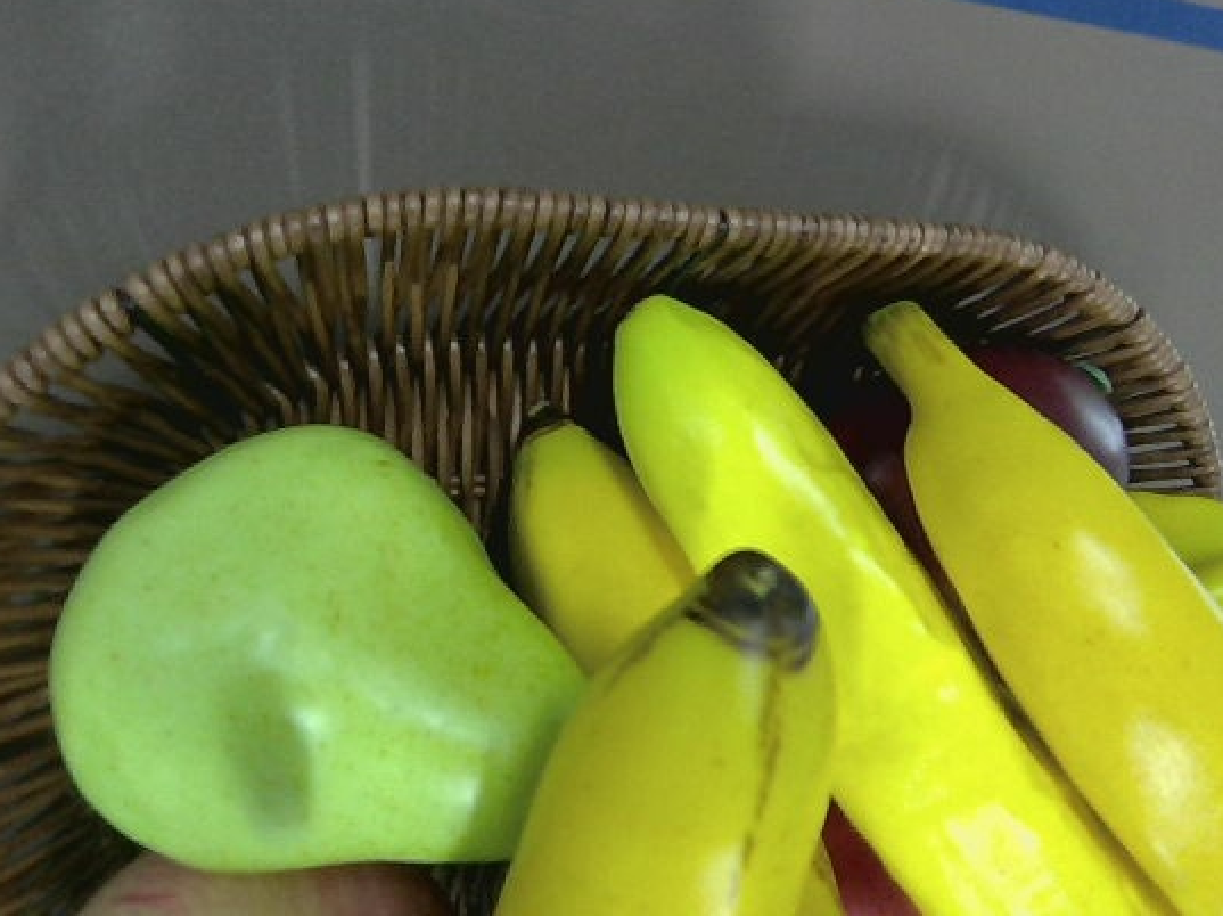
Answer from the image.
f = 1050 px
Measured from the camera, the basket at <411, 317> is 20.5 centimetres away.
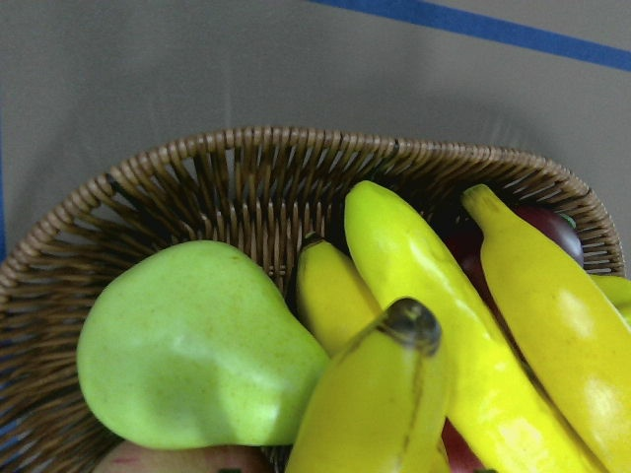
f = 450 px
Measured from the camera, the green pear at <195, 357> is 14.3 centimetres away.
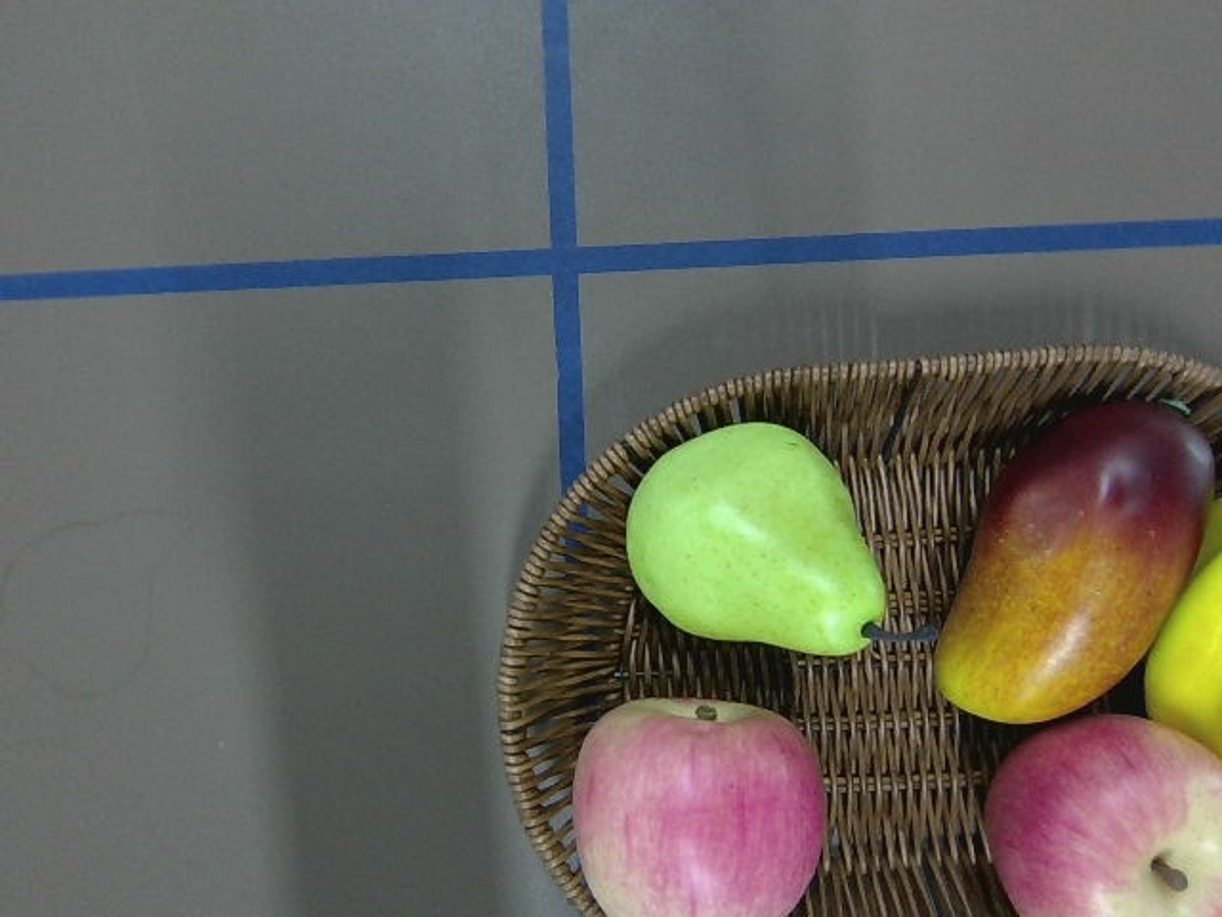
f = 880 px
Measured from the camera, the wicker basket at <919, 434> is 32.0 centimetres away.
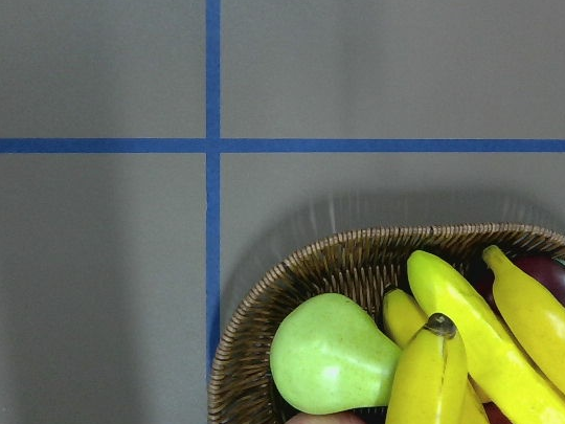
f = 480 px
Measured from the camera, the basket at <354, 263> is 35.1 centimetres away.
